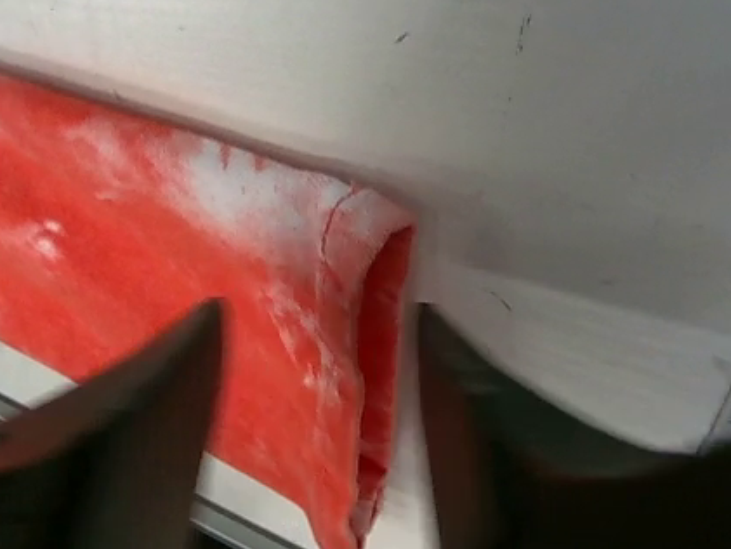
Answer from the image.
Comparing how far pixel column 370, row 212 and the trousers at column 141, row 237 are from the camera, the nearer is pixel column 370, row 212.
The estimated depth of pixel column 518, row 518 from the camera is 62 mm.
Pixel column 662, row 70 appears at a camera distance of 111 mm.
